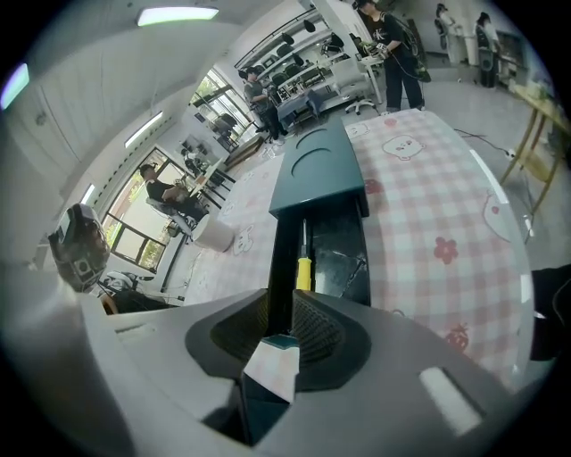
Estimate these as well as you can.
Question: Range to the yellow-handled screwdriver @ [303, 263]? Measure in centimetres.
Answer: ~18.3 centimetres

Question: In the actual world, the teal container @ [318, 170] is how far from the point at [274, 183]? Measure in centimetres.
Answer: ~22.5 centimetres

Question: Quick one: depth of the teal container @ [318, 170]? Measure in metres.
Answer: ~0.201 metres

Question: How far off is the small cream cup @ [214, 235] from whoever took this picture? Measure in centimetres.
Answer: ~33.3 centimetres

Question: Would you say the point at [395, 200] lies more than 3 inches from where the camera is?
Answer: yes

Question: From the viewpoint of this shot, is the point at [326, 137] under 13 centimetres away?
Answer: no

